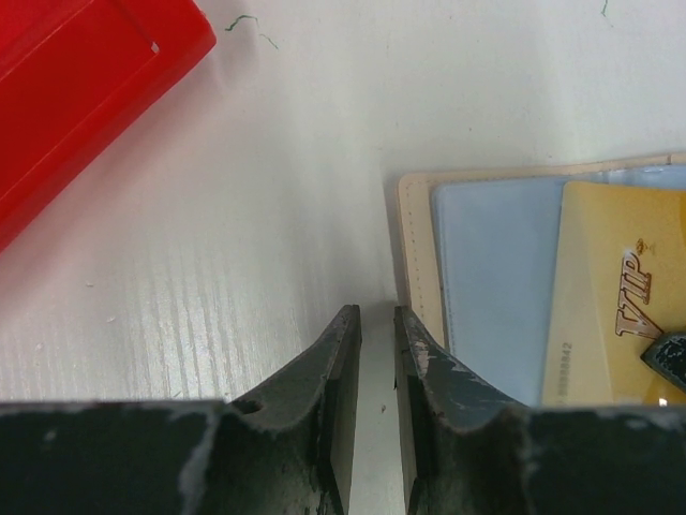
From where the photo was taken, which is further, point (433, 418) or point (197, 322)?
point (197, 322)

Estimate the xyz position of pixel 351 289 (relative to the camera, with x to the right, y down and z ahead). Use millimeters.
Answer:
(3, 10, 152)

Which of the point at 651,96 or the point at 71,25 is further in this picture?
the point at 651,96

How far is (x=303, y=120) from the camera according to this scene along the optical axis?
0.508 ft

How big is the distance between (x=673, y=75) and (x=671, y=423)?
179 millimetres

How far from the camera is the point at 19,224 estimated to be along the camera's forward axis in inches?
4.96

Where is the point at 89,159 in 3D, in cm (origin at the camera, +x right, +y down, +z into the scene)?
(-6.7, -2.6, 12.9)

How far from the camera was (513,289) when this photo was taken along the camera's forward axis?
0.15 m

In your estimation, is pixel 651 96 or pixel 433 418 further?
pixel 651 96

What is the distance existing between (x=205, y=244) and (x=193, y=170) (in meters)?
0.02

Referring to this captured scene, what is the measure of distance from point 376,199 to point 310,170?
0.078ft

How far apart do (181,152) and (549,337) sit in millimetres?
135

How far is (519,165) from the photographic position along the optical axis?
0.15 metres

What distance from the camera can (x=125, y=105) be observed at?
0.12 m

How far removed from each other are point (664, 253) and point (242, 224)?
0.454 ft

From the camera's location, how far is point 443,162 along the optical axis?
6.10 inches

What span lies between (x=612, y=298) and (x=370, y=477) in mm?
99

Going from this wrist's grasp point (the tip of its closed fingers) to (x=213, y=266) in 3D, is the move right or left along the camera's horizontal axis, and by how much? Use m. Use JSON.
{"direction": "left", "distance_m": 0.052}

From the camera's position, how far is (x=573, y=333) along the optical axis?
14.7 cm

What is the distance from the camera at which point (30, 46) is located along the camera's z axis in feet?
0.36

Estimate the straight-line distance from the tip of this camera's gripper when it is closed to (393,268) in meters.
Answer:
0.02

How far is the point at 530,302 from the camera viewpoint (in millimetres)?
150

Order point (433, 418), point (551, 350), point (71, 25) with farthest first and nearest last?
point (551, 350) → point (71, 25) → point (433, 418)

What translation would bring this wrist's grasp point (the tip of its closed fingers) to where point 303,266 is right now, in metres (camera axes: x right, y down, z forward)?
(-0.024, -0.016, 0.004)

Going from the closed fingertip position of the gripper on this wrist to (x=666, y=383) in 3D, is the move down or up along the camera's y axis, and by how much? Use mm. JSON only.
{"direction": "down", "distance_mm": 22}

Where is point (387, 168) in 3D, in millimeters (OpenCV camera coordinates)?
(15, -30, 155)

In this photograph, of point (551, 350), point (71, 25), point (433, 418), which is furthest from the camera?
point (551, 350)
